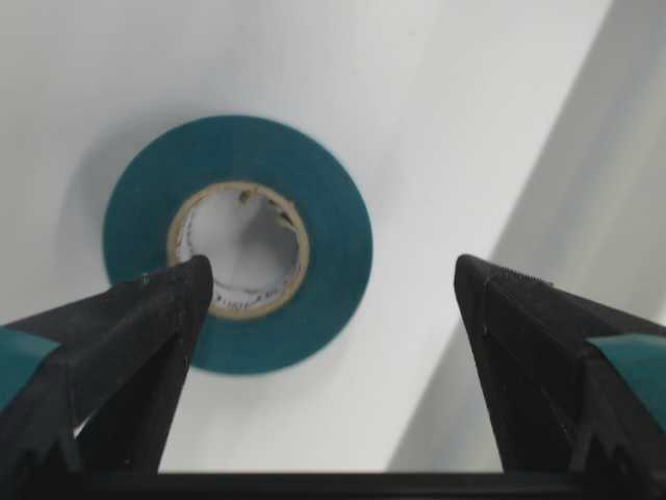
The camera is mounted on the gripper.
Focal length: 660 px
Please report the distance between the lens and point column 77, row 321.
About 9.6 cm

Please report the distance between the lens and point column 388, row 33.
About 18.1 cm

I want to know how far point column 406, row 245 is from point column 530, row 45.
About 6.5 cm

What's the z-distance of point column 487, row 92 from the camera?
About 18.4 cm

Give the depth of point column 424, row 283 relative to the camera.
About 19.6 cm

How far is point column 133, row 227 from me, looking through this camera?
About 17.4 cm

